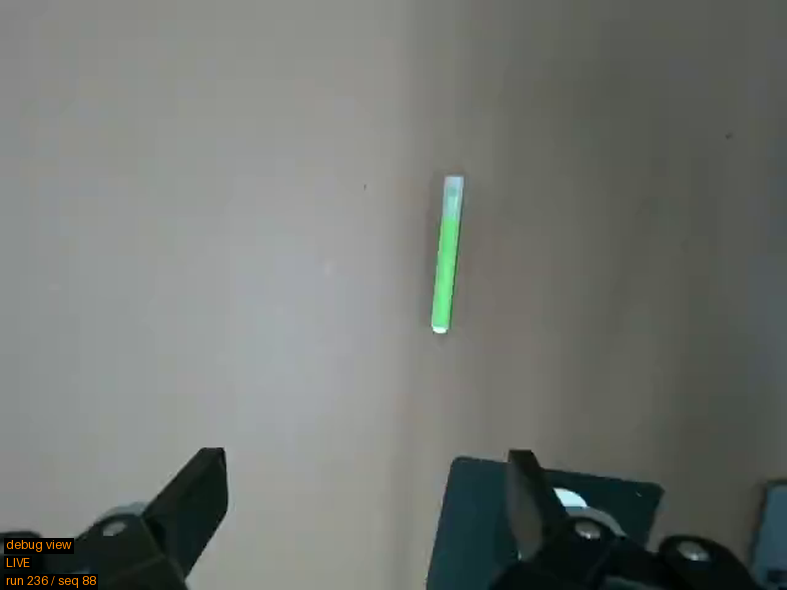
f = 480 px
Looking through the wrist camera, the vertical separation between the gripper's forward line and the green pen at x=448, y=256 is 5.7 cm up.
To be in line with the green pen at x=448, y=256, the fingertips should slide 4.8 cm right.
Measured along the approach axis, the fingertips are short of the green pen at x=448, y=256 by 25.7 cm.
